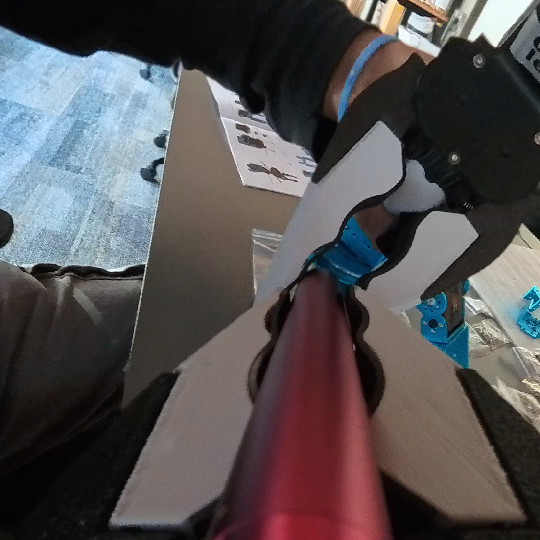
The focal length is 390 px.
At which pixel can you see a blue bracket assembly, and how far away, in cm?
(444, 330), 30.2 cm

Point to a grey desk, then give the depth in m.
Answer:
(192, 228), 0.435 m

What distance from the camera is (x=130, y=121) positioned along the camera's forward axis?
2436 mm

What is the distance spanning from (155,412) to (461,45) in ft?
0.625

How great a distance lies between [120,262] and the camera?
1504 mm

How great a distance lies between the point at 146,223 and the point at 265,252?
138.9 centimetres

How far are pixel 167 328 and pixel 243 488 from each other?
0.274 m

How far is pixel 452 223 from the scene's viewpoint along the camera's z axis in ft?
0.571

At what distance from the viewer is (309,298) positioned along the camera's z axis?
0.400 feet

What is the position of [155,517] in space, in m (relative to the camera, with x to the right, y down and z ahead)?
(-0.018, 0.040, 0.061)

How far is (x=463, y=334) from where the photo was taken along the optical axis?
33.8 cm

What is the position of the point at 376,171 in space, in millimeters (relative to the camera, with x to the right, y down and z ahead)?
(47, -41, 175)

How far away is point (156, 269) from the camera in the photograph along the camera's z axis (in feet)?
1.207

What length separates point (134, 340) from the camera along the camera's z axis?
0.299 meters

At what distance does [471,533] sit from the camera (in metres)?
0.052

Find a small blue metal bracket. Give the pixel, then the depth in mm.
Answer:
(352, 253), 343 mm
